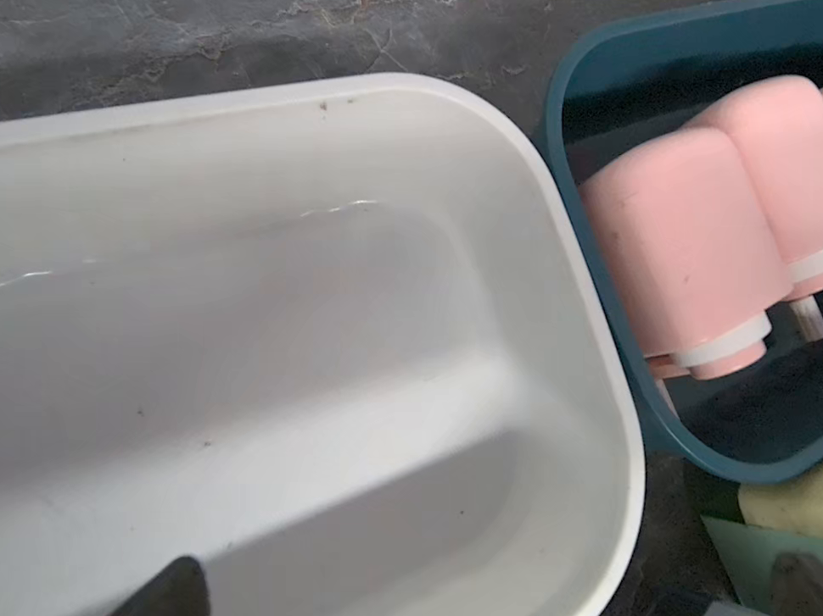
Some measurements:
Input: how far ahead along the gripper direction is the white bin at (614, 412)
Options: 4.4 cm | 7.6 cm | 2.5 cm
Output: 7.6 cm
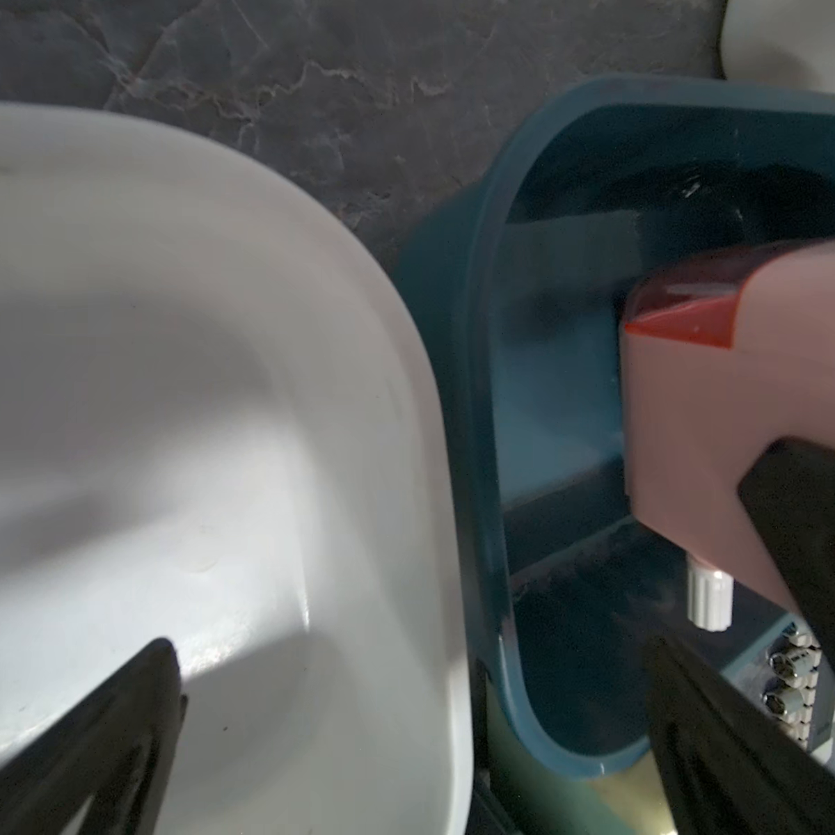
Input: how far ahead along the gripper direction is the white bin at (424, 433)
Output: 1.3 cm.
